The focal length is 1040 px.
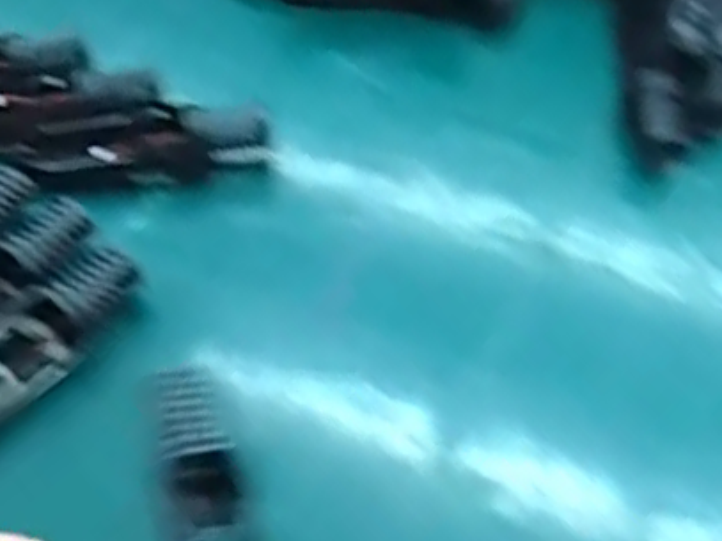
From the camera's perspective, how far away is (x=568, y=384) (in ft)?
1.445

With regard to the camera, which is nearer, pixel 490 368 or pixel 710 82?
pixel 490 368

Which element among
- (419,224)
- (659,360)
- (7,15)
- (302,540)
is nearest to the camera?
(302,540)

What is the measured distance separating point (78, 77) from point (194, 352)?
0.158 meters

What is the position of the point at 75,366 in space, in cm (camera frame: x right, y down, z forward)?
(-12.3, 4.1, 44.9)

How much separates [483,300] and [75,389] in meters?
0.182

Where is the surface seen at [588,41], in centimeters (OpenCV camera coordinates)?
(12.5, -12.6, 57.8)

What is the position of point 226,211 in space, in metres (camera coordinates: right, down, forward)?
(-0.065, -0.028, 0.502)

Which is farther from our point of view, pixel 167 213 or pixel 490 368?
pixel 167 213

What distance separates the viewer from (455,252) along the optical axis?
0.481 m

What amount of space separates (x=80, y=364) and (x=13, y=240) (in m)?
0.063

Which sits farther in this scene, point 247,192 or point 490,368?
point 247,192

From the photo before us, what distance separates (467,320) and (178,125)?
171 mm

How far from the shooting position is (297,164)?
51.5cm

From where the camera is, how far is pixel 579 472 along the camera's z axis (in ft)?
1.385

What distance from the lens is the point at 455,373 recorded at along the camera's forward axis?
45.0 cm

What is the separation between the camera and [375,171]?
0.516 m

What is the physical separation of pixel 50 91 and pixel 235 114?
0.302 ft

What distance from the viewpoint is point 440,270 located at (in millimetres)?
475

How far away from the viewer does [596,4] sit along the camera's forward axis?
1.912 ft

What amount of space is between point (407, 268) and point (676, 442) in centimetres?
13.9

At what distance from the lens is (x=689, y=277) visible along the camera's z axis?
0.483 meters

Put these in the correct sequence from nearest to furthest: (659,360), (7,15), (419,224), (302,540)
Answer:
1. (302,540)
2. (659,360)
3. (419,224)
4. (7,15)
